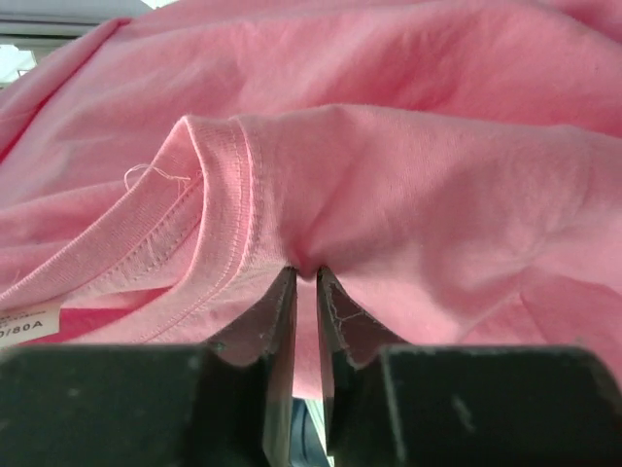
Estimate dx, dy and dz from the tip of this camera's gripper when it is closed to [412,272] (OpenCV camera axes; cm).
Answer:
(4.4, -0.1, 0.9)

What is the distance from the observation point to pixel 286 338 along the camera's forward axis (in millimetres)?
96

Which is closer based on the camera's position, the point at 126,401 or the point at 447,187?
the point at 126,401

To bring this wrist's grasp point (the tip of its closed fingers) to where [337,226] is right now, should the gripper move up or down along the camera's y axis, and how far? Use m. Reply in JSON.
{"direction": "up", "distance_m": 0.020}

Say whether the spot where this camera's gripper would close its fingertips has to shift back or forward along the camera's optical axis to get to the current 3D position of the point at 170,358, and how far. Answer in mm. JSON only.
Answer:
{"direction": "back", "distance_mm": 116}

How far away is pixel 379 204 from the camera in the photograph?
15.3 cm

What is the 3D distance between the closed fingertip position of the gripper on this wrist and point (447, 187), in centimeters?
6.7

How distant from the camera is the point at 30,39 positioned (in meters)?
0.580

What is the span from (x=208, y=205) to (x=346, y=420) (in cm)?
10.4

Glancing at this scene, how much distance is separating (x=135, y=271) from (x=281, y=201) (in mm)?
78

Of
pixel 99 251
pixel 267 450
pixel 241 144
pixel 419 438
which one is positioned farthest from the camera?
pixel 99 251

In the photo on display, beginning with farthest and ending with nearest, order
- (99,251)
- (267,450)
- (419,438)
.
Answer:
(99,251)
(267,450)
(419,438)

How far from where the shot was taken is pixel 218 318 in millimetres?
184

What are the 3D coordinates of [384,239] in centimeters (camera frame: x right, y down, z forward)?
(3.0, 0.2, 15.3)

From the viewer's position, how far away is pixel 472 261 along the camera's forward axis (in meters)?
0.164

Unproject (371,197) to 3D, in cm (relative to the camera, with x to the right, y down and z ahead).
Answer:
(2.5, -1.5, 15.3)

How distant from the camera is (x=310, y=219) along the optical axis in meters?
0.152

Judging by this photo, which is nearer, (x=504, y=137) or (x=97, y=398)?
(x=97, y=398)

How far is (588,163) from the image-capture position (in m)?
0.149

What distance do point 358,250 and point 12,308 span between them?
15.7cm

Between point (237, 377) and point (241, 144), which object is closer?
point (237, 377)

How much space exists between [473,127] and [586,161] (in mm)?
46

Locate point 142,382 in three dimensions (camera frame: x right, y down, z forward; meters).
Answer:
(-0.014, 0.013, 0.032)

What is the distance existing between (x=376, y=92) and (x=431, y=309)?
13.3 cm

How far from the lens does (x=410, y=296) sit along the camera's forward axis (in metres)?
0.164

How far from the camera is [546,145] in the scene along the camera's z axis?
152mm

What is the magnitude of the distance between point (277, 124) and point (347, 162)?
0.105 feet
